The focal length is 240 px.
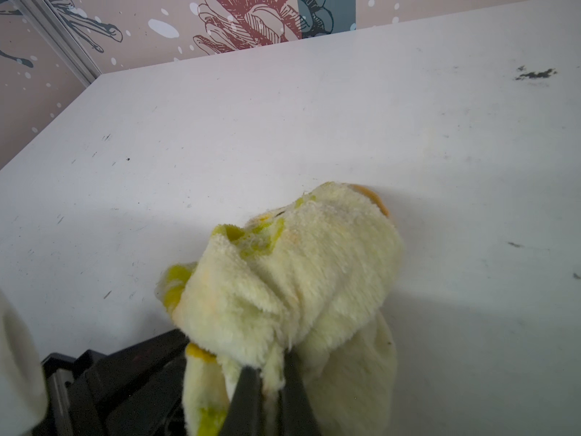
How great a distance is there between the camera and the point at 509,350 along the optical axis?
142mm

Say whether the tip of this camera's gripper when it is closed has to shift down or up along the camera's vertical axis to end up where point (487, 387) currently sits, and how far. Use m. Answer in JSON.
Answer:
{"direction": "down", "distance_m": 0.031}

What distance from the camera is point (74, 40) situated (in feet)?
1.718

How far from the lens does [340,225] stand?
104mm

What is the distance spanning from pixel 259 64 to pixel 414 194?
1.032ft

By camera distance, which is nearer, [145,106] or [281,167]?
[281,167]

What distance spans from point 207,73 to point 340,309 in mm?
447

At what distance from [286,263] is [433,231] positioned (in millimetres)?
138

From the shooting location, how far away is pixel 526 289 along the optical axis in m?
0.155

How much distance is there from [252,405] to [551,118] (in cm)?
29.2

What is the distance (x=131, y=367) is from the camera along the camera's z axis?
11.4 centimetres

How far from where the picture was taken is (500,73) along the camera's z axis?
0.254m

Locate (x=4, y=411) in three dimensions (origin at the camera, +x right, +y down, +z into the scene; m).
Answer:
(-0.072, 0.045, 0.056)

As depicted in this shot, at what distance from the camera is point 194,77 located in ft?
1.364

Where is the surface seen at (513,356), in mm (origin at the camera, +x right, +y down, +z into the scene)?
(117, 68, 140)

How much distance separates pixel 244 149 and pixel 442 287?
0.220 meters

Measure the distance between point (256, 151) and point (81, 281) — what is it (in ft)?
0.720

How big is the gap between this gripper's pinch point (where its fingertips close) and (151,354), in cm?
7.0

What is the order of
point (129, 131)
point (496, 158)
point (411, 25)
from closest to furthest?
point (496, 158) → point (411, 25) → point (129, 131)

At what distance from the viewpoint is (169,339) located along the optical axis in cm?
12.7

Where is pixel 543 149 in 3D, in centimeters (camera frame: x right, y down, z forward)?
(18.9, -4.8, 20.1)

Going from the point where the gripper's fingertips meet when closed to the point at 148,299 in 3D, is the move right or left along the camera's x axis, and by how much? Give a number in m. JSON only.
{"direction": "left", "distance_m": 0.116}

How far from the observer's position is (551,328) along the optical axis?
0.143 meters

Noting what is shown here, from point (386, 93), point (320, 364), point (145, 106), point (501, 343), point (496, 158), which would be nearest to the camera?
point (320, 364)

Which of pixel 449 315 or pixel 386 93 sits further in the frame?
pixel 386 93

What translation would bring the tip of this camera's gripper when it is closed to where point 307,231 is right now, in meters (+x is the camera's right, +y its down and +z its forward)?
(0.014, -0.045, 0.005)

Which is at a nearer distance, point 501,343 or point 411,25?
point 501,343
